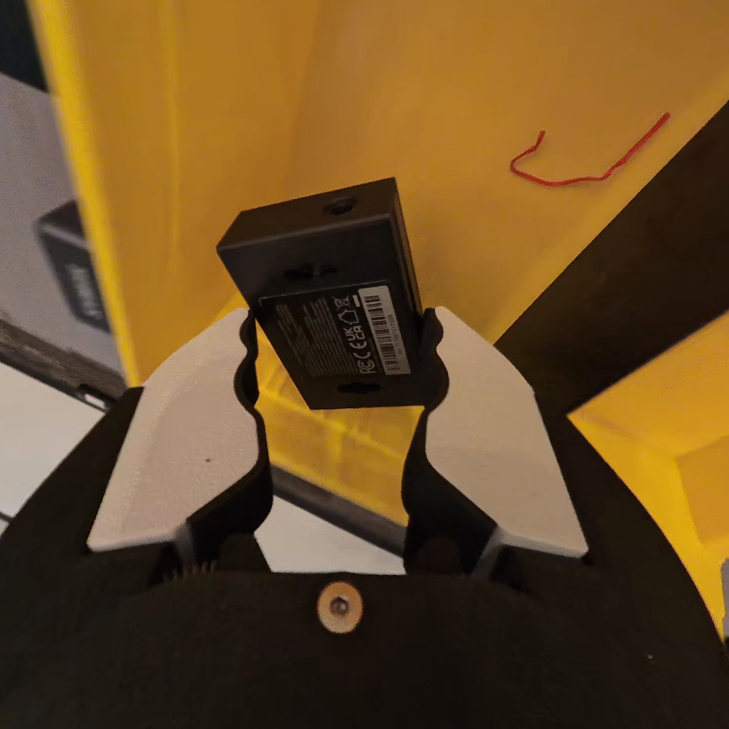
**Question:** Estimate how far from the lens point (643, 356) is. Use cm. Just the number.
**Answer:** 10.4

**Question:** Give me the direct distance from point (643, 356) to point (248, 297). Use cm. Just the number.
**Answer:** 11.3

**Question:** Is the camera closer to point (528, 371) than to point (30, 482)?
**Answer:** Yes.

